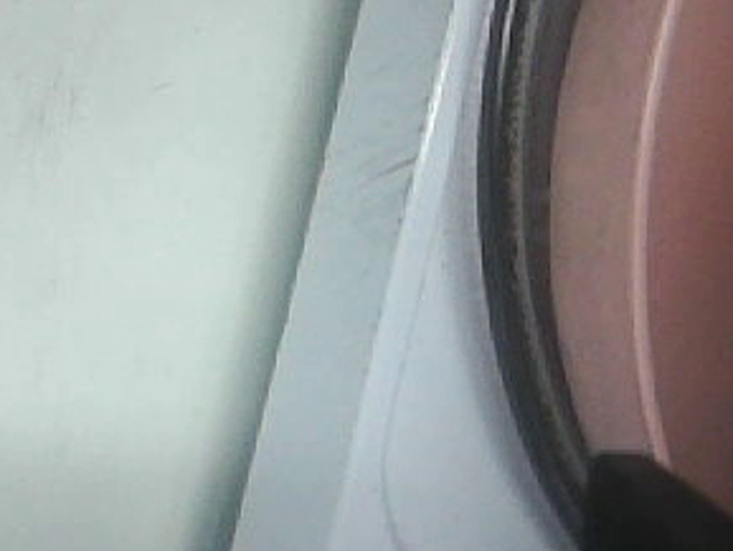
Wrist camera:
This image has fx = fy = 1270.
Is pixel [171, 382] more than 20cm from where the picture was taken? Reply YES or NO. YES
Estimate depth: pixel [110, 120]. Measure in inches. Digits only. 9.7
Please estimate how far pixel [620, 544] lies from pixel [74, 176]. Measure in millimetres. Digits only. 154
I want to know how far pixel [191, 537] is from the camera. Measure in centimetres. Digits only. 27.2
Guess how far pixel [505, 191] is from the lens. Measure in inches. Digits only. 9.4
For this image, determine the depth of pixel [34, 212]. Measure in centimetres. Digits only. 23.8
